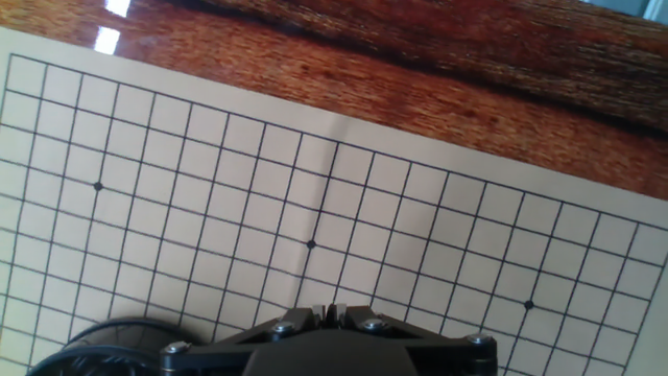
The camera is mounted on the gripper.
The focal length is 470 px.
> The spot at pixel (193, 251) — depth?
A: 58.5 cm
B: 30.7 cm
B
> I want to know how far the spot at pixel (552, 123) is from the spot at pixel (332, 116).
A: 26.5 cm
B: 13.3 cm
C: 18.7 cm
B
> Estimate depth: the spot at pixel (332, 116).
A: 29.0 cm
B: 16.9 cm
A
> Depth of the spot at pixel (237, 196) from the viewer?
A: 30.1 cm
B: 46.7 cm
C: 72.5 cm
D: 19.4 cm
A
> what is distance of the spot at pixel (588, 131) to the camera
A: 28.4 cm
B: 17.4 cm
A
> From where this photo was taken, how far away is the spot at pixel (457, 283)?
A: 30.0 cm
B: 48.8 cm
A
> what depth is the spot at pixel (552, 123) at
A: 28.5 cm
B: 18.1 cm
A
